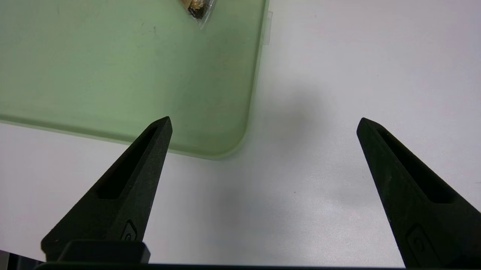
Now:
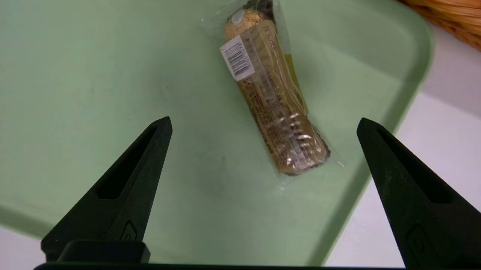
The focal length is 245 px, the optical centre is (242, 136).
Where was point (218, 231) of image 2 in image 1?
[166, 93]
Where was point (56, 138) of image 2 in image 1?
[42, 54]
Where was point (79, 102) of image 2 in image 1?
[52, 23]
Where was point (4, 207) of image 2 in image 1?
[15, 118]
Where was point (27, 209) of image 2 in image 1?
[30, 115]
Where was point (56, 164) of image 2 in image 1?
[44, 74]
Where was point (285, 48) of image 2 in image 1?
out of view
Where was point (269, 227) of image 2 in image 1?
[207, 76]
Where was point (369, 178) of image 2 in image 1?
[277, 3]
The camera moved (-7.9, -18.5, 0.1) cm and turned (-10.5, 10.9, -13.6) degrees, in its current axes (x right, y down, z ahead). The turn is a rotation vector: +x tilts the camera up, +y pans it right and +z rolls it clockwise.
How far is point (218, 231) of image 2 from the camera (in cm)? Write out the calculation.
Same point in image 1: (166, 93)
Lens distortion: small
With the camera's turn undone = (166, 93) rotated by (10.5, -10.9, 13.6) degrees = (125, 14)
Shift in y = 14 − 231 = -217 px
Pixels from centre = 14 − 136 = -122 px
Depth = (focal length × move down − pixels from centre × move ahead) ÷ shift = (245 × (-18.5) − (-122) × 0.1) ÷ (-217) = (-4532.5 − (-12.2)) ÷ (-217) = -4520.3 ÷ (-217) = 20.8 cm
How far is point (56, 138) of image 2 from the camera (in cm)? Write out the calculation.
Same point in image 1: (42, 54)
Lens distortion: small
With the camera's turn undone = (42, 54) rotated by (10.5, -10.9, 13.6) degrees = (-42, -94)
Shift in y = -94 − 138 = -232 px
Pixels from centre = -94 − 136 = -230 px
Depth = (focal length × move down − pixels from centre × move ahead) ÷ shift = (245 × (-18.5) − (-230) × 0.1) ÷ (-232) = (-4532.5 − (-23)) ÷ (-232) = -4509.5 ÷ (-232) = 19.4 cm
